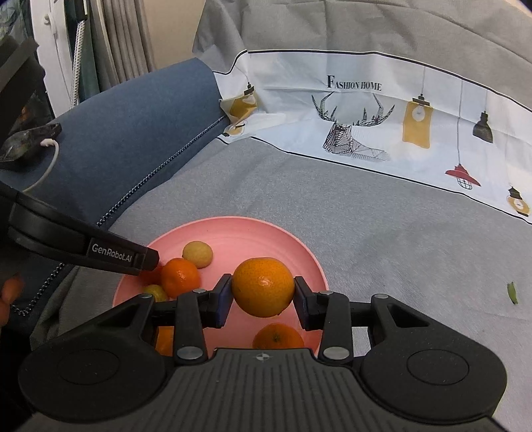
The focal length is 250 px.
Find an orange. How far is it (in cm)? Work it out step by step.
Pixel: (263, 282)
Edge pixels: (231, 287), (294, 287)
Size in the image = 294 - 231 = 63 px
Real size: about 3.3 cm
Distance from the camera = focal length * real size / size in the image = 250 * 3.3 / 63 = 13.1 cm
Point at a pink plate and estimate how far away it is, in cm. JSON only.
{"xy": [235, 239], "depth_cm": 27.1}
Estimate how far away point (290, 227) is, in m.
0.297
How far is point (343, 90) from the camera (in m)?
0.456
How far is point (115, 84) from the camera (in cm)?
60.7
